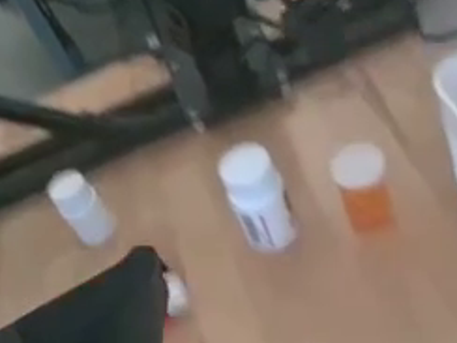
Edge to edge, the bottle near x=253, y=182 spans 4.7 cm.
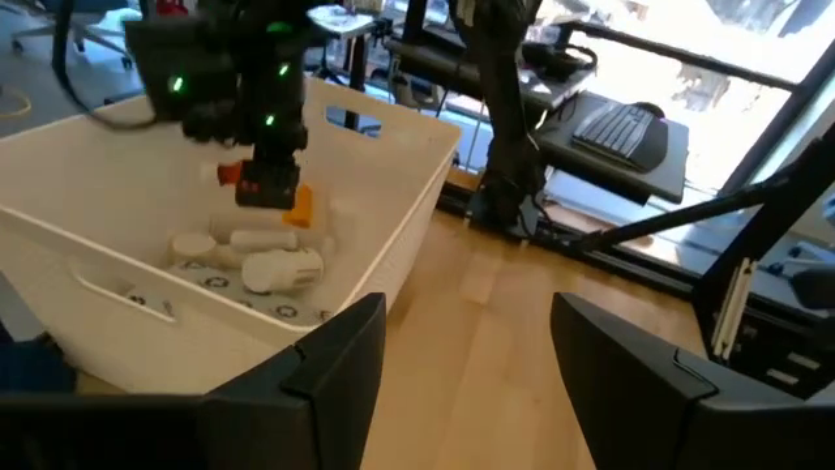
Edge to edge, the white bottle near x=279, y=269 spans 5.0 cm.
